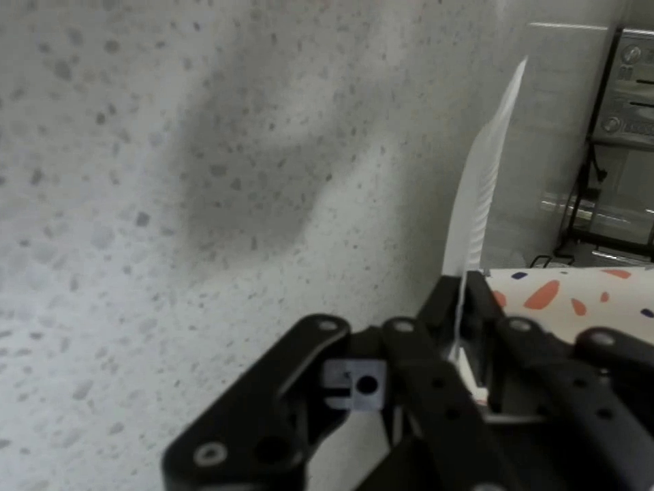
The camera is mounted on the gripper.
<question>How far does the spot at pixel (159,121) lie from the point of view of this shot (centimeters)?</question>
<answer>It's about 10 cm away.</answer>
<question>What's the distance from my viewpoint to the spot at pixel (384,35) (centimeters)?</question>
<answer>I'd say 17 cm.</answer>
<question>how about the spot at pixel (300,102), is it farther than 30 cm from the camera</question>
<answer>No.</answer>
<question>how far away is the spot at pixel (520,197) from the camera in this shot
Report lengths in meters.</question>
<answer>Depth: 0.53 m.</answer>
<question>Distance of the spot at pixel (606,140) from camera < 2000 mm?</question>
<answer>Yes.</answer>
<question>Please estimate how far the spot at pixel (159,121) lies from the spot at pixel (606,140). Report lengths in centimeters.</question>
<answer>Approximately 121 cm.</answer>
